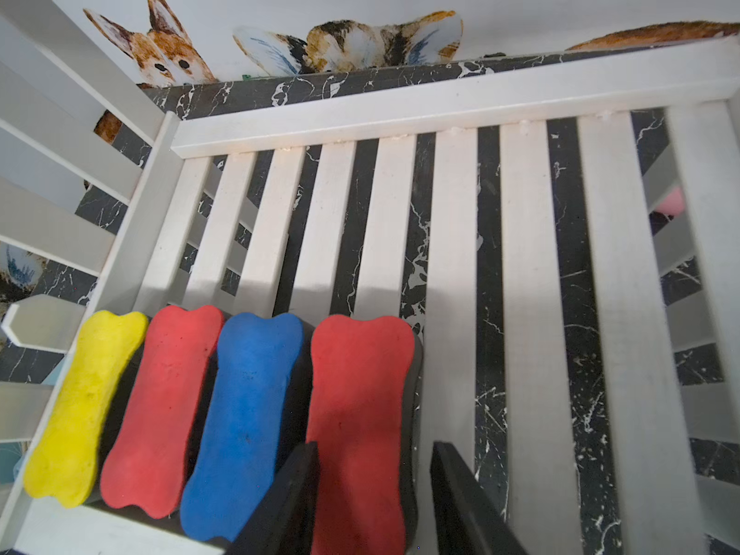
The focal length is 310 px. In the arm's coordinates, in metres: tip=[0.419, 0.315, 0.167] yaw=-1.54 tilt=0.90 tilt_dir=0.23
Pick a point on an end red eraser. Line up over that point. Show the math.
End red eraser: pixel (359, 385)
Where the gripper would land: (378, 458)
Error right in the picture ~ -0.005 m
Error up in the picture ~ 0.020 m
Picture right, in the arm's axes = (cos(yaw), sin(yaw)) = (cos(-1.54), sin(-1.54)) = (0.031, -1.000)
Picture up, in the arm's axes = (-sin(yaw), cos(yaw)) = (1.000, 0.031)
Move = error right * picture right + error up * picture up = -0.005 * (0.031, -1.000) + 0.020 * (1.000, 0.031) = (0.020, 0.006) m
New position = tip + move = (0.419, 0.315) + (0.020, 0.006) = (0.439, 0.321) m
Distance to move = sqrt(0.020**2 + 0.006**2) = 0.021 m
Lined up before the move (within 0.02 m)? 0.021 >= 0.02, so no
